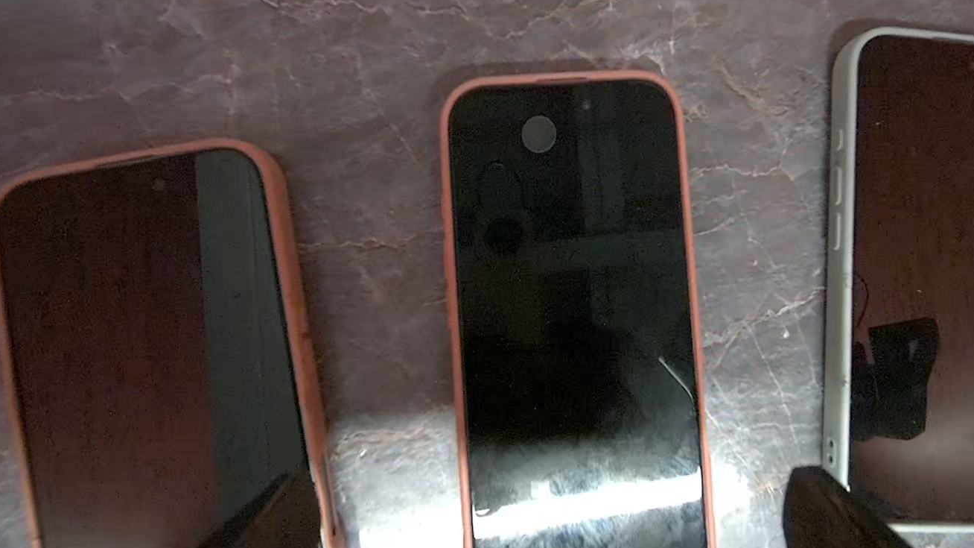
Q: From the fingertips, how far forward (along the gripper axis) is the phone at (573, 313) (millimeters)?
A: approximately 59 millimeters
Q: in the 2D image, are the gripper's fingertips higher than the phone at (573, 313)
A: no
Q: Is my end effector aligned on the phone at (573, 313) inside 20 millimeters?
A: yes
